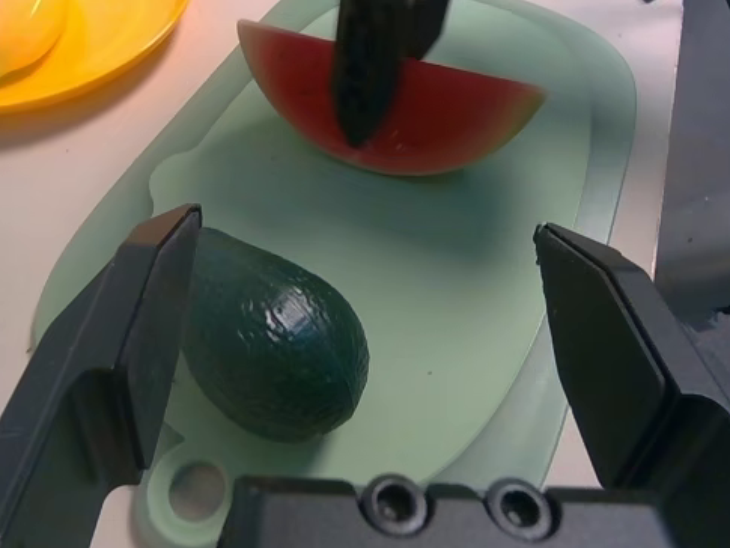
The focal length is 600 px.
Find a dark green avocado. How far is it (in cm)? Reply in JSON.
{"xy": [274, 348], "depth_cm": 17.3}
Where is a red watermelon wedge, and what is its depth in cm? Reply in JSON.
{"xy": [450, 118], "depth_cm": 24.5}
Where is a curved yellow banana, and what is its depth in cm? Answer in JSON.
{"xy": [26, 21], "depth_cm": 32.7}
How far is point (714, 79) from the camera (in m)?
1.34
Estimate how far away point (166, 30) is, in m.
0.33
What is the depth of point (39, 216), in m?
0.29
